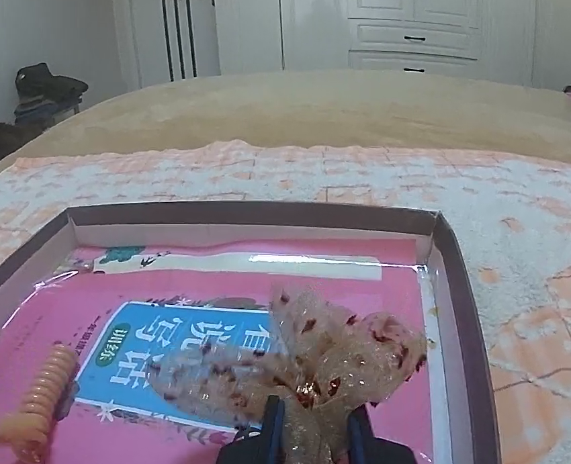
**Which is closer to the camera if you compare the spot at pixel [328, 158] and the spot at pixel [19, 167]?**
spot at pixel [328, 158]

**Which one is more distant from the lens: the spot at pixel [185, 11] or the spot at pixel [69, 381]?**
spot at pixel [185, 11]

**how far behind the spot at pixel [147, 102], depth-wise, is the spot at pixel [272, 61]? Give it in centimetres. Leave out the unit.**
134.3

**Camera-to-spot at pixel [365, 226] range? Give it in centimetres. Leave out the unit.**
28.4

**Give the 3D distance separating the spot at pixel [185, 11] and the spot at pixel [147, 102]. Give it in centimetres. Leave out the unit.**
219.8

